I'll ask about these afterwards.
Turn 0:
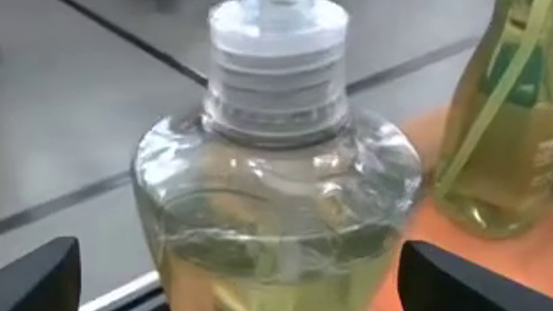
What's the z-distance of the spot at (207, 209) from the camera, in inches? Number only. 4.7
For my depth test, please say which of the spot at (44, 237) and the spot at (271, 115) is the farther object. spot at (44, 237)
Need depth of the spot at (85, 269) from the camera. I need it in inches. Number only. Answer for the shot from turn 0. 64.1
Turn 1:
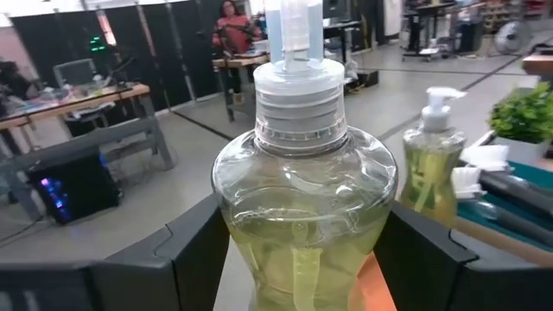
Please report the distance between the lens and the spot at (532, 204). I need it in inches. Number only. 15.5
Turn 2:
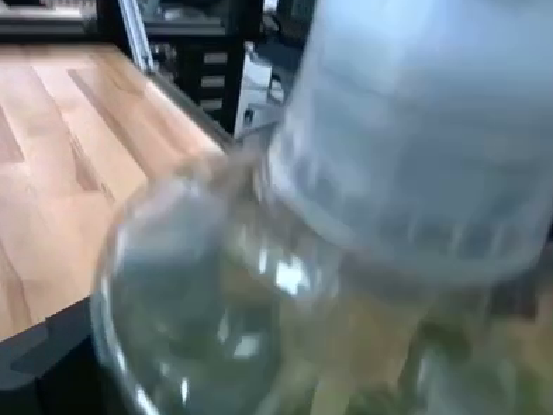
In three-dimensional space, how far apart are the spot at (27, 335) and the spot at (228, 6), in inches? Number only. 33.6
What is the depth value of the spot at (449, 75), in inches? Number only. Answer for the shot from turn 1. 171.2
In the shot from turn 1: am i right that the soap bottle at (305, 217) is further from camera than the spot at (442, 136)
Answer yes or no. no
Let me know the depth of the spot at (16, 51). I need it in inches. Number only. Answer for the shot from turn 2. 24.1
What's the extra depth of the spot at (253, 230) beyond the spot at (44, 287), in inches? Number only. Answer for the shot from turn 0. 1.5
